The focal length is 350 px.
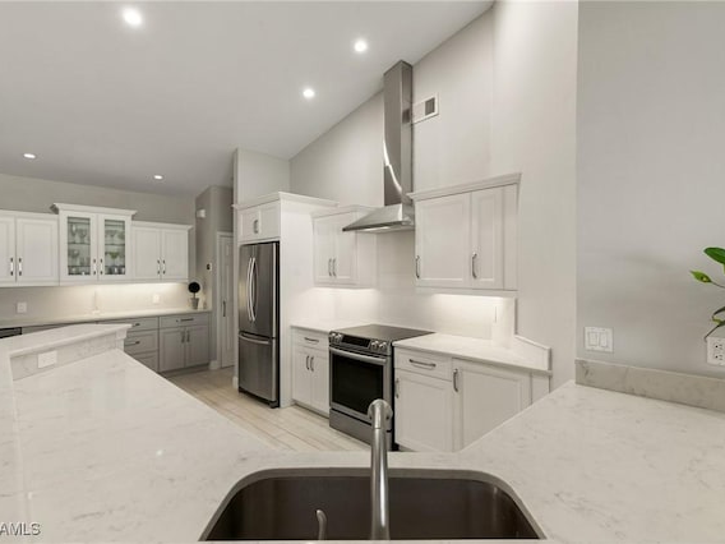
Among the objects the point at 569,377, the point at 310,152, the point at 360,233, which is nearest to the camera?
the point at 569,377

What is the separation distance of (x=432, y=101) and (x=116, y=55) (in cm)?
277

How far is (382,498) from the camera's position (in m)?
0.67

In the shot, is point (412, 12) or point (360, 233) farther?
point (360, 233)

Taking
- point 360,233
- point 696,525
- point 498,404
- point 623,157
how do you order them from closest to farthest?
point 696,525
point 623,157
point 498,404
point 360,233

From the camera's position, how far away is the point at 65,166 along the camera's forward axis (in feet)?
14.2

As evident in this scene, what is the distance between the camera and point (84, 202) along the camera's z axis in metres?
4.90

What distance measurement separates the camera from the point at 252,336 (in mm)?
4107

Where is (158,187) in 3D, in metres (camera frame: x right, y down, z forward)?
(-3.06, -1.27, 5.27)

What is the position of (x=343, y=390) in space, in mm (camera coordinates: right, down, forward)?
(-175, 1116, 3323)

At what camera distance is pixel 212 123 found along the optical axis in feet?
13.0

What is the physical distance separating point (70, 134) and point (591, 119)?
15.5 ft

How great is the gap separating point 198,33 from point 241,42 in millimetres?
337

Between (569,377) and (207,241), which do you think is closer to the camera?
(569,377)

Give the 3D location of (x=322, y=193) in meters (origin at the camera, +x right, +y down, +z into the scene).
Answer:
(-0.53, -1.03, 4.63)

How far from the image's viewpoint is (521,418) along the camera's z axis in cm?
127

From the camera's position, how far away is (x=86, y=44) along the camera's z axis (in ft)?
9.08

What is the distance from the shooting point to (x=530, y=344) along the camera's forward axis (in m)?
2.33

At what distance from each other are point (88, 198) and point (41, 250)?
1.03 metres

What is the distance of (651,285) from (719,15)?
1.03m

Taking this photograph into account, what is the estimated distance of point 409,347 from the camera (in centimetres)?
284

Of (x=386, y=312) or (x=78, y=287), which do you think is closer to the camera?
(x=386, y=312)

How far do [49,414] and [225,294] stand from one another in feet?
14.3
